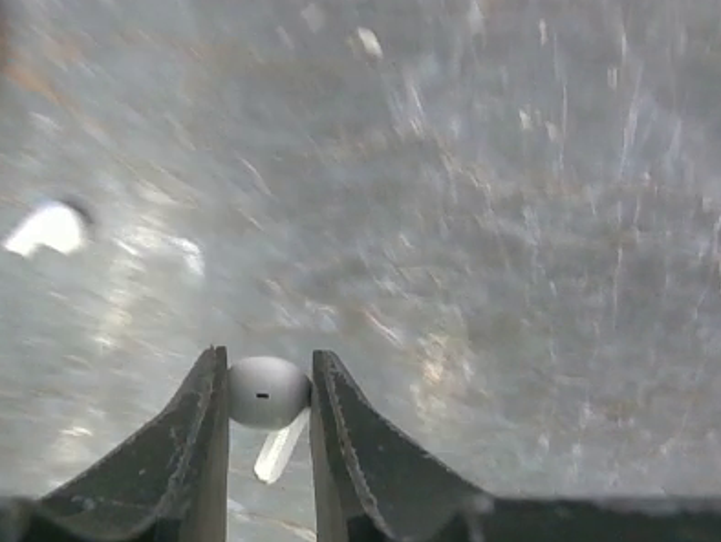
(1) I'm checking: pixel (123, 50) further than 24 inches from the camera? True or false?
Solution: false
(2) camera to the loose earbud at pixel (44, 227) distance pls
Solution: 10.4 inches
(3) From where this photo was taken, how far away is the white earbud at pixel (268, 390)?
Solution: 5.2 inches
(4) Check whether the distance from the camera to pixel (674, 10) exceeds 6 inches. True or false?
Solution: true
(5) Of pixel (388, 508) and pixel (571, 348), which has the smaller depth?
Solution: pixel (388, 508)
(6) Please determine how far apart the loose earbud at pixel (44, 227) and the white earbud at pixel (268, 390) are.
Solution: 6.8 inches
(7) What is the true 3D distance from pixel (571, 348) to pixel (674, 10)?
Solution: 5.0 inches
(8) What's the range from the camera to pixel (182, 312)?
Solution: 10.7 inches
